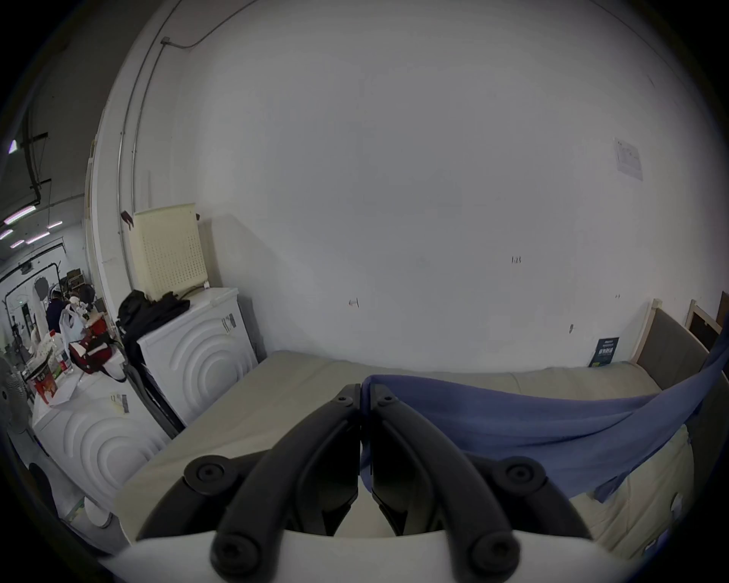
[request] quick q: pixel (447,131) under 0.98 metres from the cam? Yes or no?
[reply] yes
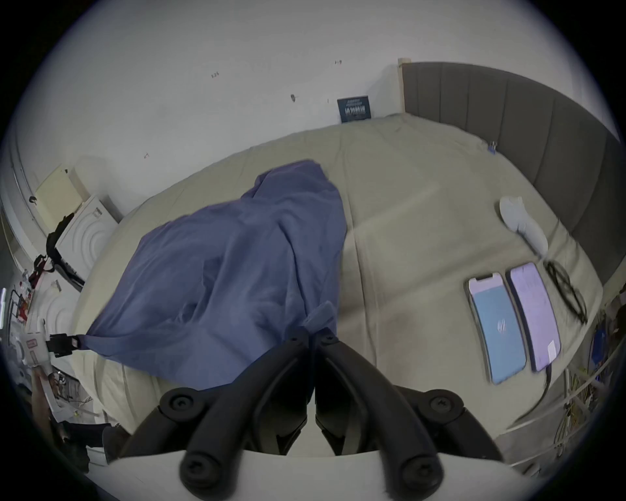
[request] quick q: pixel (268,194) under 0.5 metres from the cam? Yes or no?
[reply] yes
